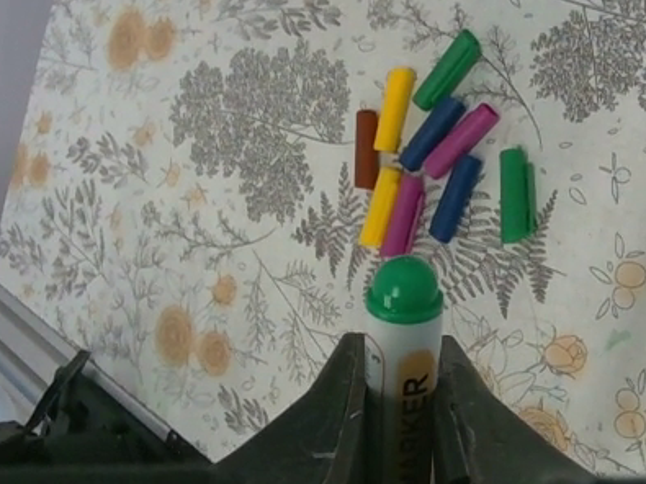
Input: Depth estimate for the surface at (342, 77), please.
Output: approx. 38.9 centimetres
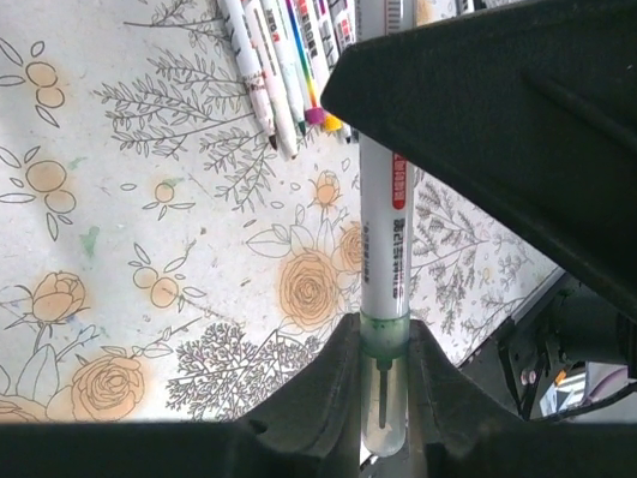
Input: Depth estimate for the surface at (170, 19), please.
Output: approx. 23.7 centimetres
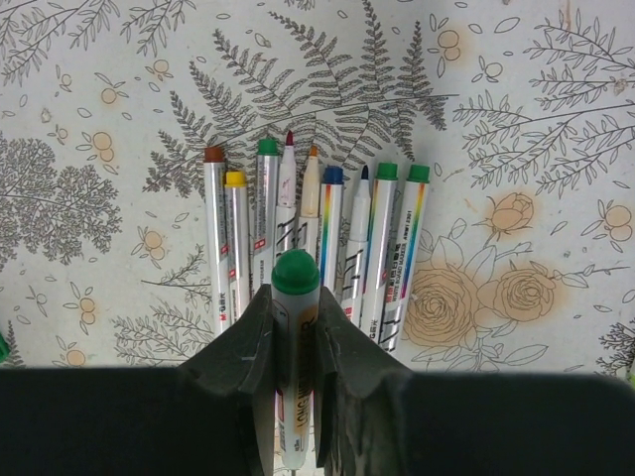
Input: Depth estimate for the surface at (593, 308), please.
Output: approx. 20.3 centimetres
